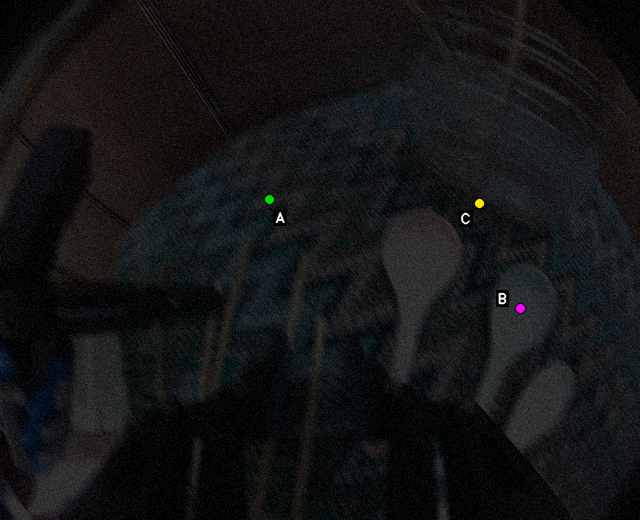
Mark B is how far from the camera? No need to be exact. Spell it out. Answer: One hundred twelve millimetres
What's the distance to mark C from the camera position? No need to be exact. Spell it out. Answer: One hundred fifty-eight millimetres
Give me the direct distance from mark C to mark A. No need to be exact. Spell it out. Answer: One hundred seventy-seven millimetres
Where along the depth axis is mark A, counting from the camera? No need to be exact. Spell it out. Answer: Two hundred four millimetres
